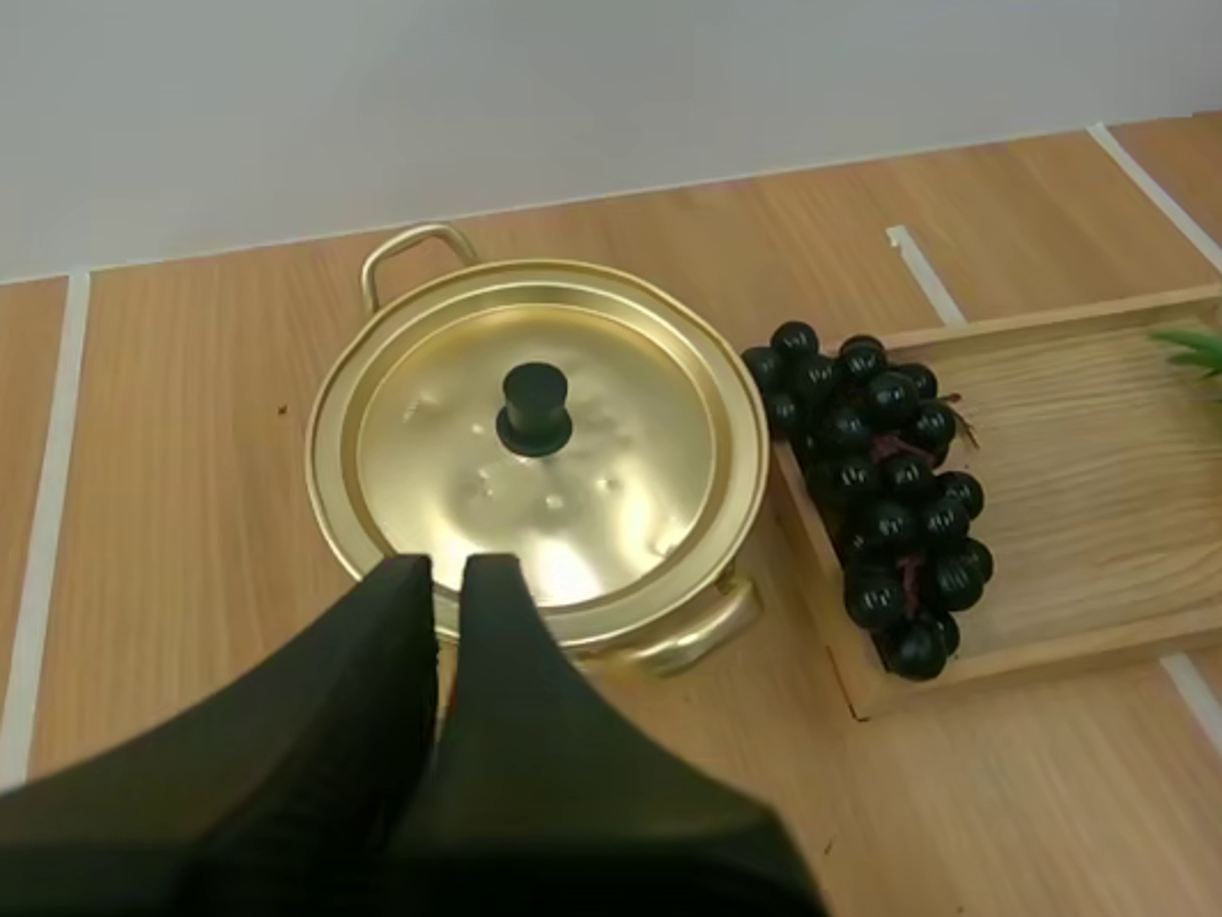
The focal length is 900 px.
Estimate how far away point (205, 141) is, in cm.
43.8
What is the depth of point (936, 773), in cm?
32.6
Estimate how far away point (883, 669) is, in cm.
32.5
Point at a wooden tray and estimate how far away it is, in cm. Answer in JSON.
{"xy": [1103, 488], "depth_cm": 39.0}
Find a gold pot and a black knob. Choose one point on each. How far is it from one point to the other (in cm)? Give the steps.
Gold pot: at (531, 456), depth ≈ 31.9 cm
Black knob: at (536, 405), depth ≈ 30.7 cm
Gap in the image plane ≈ 1.9 cm
Depth gap = 31.9 − 30.7 = 1.2 cm
Distance = √(gap in the image plane² + depth gap²) = √(1.9² + 1.2²) = 2.2 cm
